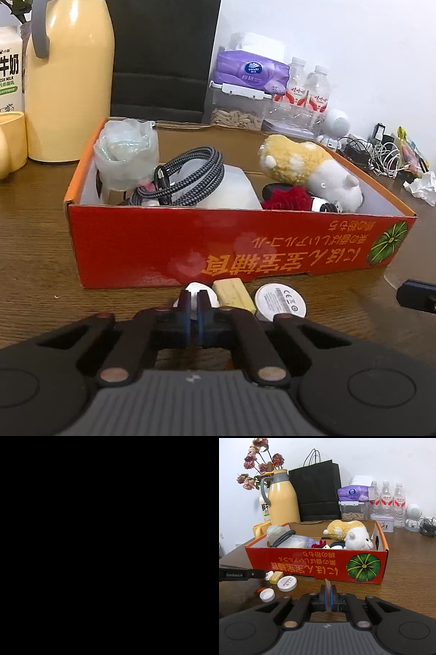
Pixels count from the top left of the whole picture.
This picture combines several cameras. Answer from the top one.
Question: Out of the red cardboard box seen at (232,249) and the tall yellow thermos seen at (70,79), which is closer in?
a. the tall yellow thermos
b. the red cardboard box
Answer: b.

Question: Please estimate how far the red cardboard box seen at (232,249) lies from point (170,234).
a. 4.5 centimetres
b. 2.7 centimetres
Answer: a.

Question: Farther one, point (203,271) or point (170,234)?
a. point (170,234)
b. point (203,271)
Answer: b.

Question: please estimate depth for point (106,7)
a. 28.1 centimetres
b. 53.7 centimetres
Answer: a.

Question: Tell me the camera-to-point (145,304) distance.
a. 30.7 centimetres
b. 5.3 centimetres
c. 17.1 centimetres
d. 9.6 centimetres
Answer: c.

